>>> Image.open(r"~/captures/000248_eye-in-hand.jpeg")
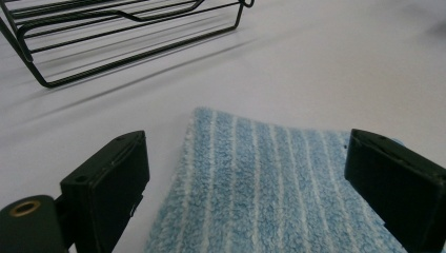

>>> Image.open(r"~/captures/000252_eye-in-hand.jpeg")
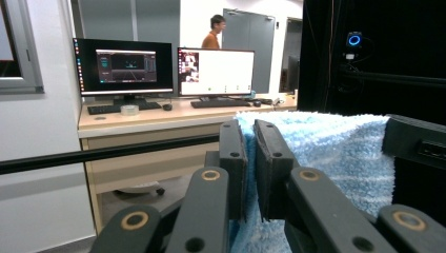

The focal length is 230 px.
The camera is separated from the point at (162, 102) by 1663 mm.
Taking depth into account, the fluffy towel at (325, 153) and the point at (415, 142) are 68 mm apart.
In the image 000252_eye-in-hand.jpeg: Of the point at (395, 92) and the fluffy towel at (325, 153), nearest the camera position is the fluffy towel at (325, 153).
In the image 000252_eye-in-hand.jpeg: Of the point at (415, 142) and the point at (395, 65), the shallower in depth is the point at (415, 142).
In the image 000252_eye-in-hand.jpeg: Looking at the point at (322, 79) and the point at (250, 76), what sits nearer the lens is the point at (322, 79).
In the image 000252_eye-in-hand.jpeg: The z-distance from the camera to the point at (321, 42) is 1305 mm.
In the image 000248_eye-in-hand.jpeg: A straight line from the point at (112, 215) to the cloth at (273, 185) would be 112 mm long.
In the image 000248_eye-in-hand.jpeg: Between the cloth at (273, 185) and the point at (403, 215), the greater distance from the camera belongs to the cloth at (273, 185).
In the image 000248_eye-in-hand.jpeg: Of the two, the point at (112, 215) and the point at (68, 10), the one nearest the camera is the point at (112, 215).
